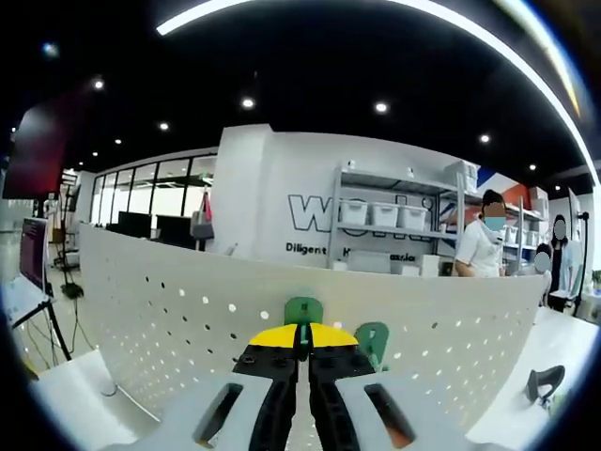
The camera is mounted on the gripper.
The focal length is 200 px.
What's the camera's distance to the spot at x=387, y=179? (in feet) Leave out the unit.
6.6
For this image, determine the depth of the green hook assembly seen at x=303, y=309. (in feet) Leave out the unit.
0.4
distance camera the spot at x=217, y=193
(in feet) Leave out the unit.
8.0
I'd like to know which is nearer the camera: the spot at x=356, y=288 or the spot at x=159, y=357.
spot at x=356, y=288
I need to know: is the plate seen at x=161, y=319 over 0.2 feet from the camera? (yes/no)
yes
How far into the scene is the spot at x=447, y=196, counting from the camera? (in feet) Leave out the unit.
7.2
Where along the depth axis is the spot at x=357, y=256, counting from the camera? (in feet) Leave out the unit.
6.7
